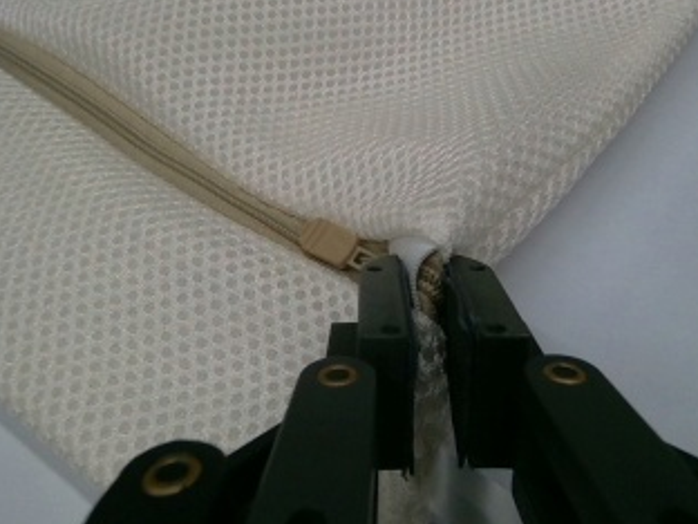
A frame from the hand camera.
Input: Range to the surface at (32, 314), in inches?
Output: about 5.2 in
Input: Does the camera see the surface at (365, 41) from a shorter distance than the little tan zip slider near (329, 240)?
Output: no
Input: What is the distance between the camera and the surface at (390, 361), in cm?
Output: about 7.7 cm
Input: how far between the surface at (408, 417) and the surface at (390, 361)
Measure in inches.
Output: about 0.4 in
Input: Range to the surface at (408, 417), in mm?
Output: about 79 mm
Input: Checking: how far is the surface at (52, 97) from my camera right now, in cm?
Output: about 18.7 cm
